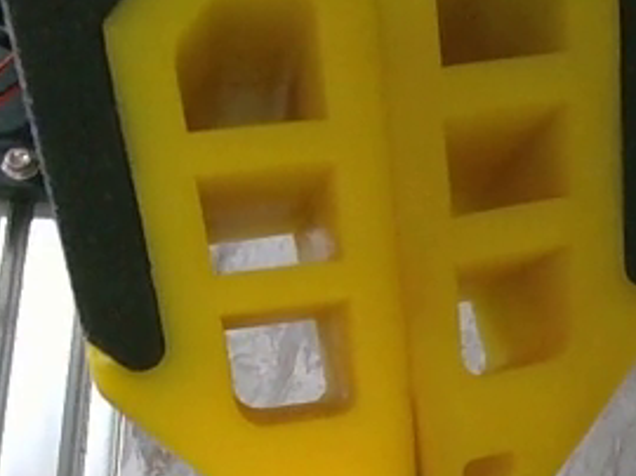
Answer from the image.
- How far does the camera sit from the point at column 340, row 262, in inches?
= 2.9
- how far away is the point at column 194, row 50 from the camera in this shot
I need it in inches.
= 2.9
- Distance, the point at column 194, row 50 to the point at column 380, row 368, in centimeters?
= 2.9
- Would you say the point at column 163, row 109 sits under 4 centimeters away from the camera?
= no
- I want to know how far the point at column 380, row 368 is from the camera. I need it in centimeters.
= 7.5
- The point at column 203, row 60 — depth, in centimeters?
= 7.5
